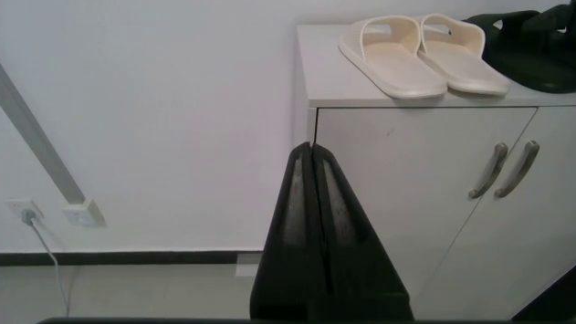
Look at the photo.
depth at the point at (466, 56):
31.8 cm
cream slippers (x, y):
(424, 53)
the point at (520, 269) observed depth:
49.4 cm
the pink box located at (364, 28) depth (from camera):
not in this picture
